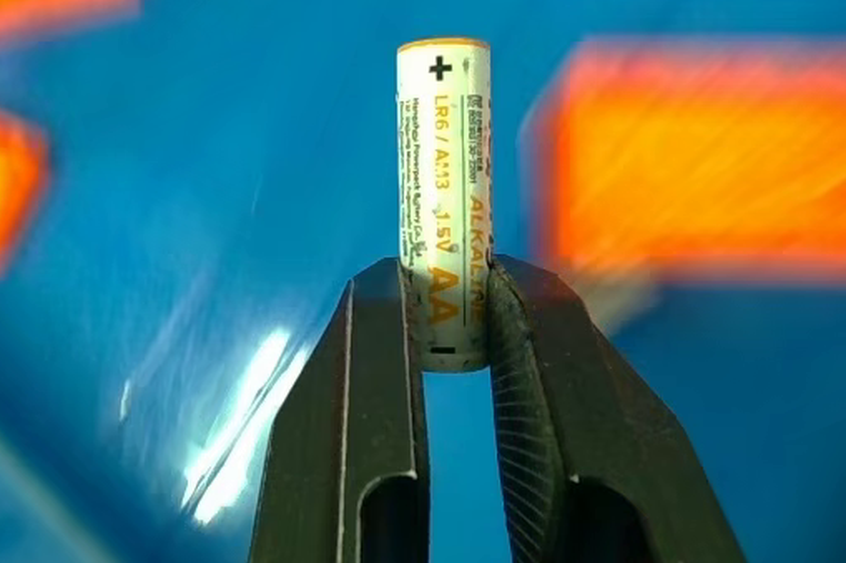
[request] What's the battery at [444, 73]'s width? I need it in m.
[reply] 0.012
[request] Compute the real length of the battery at [444, 73]. I need it in m.
[reply] 0.046
[request] Camera-to-battery at [444, 73] range? I need it in m.
[reply] 0.089
